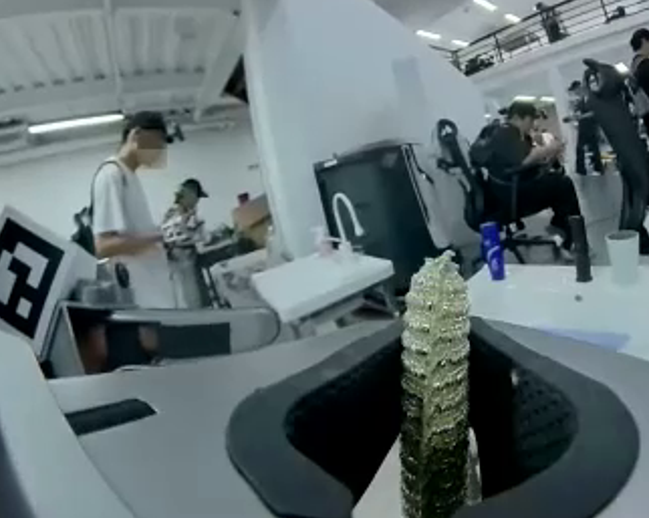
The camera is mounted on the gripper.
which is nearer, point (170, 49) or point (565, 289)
point (565, 289)
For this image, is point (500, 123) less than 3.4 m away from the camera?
yep
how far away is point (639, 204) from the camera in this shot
about 0.67 m
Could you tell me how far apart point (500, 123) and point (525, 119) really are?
about 0.18 m
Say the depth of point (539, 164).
about 1.56 m
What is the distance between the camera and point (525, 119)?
about 1.59 m
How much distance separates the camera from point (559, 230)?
about 1.79 m
